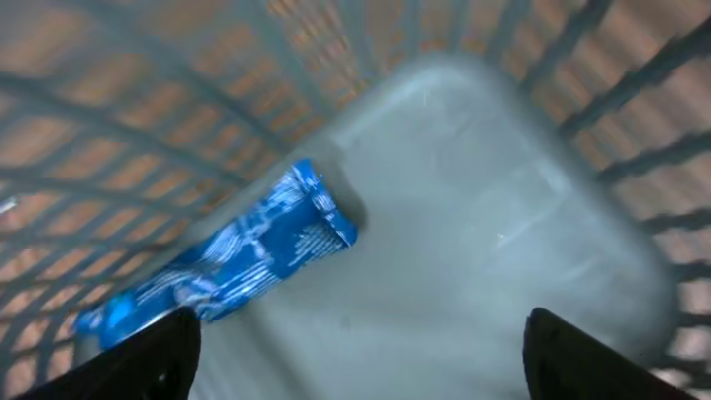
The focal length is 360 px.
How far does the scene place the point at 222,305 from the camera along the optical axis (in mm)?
226

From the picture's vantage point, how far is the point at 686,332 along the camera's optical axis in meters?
0.189

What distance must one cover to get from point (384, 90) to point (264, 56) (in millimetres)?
100

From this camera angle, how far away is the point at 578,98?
0.625 ft

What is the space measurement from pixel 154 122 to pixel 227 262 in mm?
101

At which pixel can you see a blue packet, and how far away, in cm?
[228, 265], 22.4 cm

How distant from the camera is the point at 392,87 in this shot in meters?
0.241

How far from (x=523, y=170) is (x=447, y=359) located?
12.9 centimetres

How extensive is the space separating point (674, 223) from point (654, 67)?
0.087 metres

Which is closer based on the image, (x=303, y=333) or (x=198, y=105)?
(x=198, y=105)

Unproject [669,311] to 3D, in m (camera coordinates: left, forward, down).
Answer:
(-0.172, 0.197, 0.061)

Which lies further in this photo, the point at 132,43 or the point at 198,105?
the point at 198,105

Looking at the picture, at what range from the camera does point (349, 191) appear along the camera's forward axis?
0.244 metres

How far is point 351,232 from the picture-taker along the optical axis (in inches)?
8.77

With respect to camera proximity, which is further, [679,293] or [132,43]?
[679,293]

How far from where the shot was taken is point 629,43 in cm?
14.7

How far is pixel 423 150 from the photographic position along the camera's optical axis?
238 mm

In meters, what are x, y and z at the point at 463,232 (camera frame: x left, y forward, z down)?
(-0.068, 0.231, 0.020)
